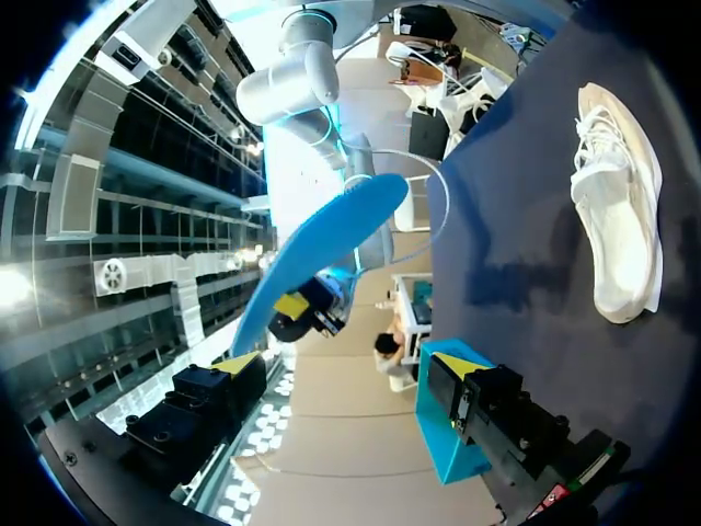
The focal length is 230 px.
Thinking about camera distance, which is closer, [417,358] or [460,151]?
[460,151]

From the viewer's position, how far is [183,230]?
14.225 feet

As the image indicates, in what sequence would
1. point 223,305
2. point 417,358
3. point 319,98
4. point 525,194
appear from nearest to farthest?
point 319,98, point 525,194, point 417,358, point 223,305

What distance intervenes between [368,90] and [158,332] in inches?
209.57

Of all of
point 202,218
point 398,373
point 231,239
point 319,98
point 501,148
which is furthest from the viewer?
point 231,239

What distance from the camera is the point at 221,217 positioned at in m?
5.556

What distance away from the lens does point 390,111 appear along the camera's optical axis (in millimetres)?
1904

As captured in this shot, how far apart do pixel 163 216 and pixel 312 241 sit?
5375 mm

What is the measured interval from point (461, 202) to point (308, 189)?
1462 mm

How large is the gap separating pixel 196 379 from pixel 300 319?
0.255 meters

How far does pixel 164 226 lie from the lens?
3770 mm

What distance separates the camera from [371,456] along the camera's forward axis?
1.584 metres

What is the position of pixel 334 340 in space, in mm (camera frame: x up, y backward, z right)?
(-855, -2674, -164)

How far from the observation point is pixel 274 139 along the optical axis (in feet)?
5.517

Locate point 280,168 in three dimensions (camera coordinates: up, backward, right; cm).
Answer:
(85.2, -178.1, -57.2)

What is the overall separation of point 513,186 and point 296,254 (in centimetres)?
47.4

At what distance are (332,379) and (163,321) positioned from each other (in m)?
3.768

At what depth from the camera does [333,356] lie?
275.1 centimetres

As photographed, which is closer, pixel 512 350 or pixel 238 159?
pixel 512 350

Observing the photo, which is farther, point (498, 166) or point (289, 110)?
point (498, 166)

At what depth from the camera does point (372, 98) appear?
1.886m

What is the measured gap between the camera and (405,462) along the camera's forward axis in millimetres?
1459

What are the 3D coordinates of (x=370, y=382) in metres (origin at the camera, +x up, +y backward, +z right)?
(-1.320, -2.440, 0.258)
